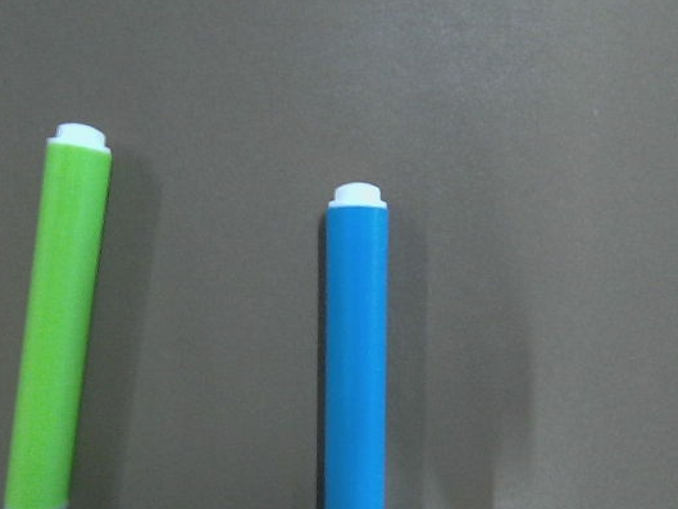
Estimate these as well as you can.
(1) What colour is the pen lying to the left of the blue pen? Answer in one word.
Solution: Green
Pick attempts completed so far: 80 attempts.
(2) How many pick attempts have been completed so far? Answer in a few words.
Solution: 80 attempts
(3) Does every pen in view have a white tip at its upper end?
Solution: Yes, each pen has a white tip at its upper end.
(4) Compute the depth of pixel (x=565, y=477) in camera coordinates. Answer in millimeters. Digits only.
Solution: 163
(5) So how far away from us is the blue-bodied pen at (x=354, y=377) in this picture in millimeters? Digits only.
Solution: 147
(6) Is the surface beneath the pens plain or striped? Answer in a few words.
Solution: It is plain.
